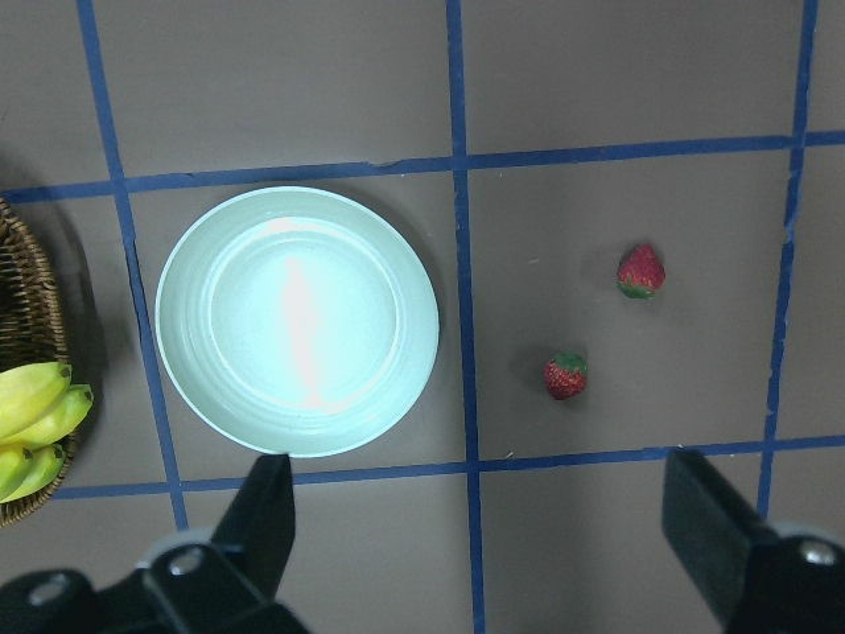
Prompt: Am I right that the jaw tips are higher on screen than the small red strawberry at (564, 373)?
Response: No.

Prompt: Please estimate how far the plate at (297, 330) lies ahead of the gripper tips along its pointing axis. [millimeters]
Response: Around 291 millimeters to go.

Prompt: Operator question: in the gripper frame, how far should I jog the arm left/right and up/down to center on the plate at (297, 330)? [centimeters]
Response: The alignment correction needed for the plate at (297, 330) in the end effector's frame is 11.7 centimeters to the left and 3.4 centimeters down.

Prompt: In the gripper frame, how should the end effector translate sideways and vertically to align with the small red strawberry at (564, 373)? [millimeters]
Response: It's 78 millimeters to the right and 63 millimeters down in the gripper's frame.

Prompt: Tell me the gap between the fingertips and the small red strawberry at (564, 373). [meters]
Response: 0.302 meters.

